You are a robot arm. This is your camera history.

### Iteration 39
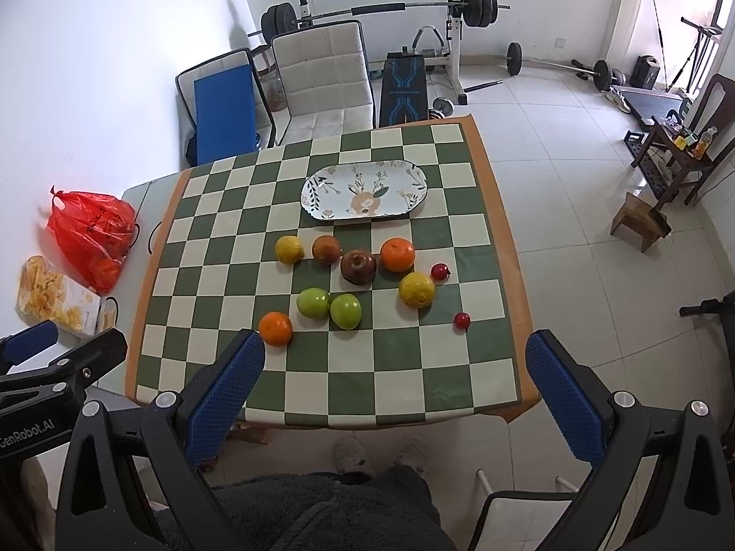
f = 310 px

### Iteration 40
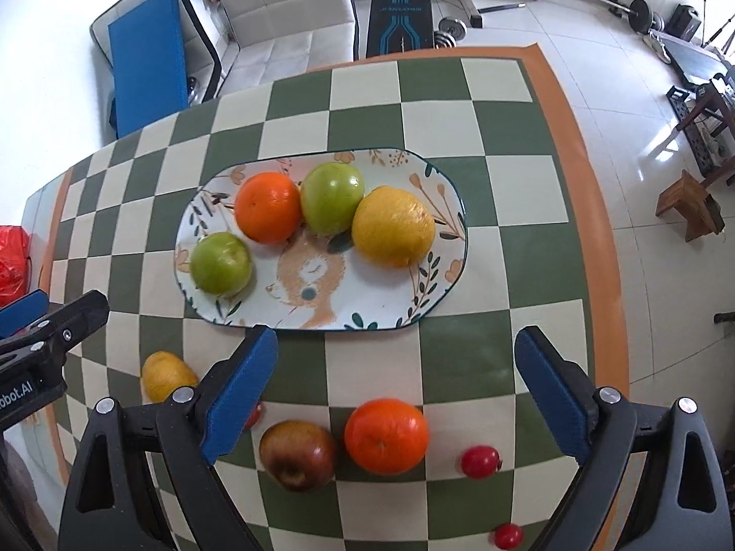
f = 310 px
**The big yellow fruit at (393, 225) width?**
5.9 cm

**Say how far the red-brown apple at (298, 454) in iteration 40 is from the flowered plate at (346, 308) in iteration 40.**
12.0 cm

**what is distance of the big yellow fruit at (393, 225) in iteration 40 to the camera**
21.1 cm

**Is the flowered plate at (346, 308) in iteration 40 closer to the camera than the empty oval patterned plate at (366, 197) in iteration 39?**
yes

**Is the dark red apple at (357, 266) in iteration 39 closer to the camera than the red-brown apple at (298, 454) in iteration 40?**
no

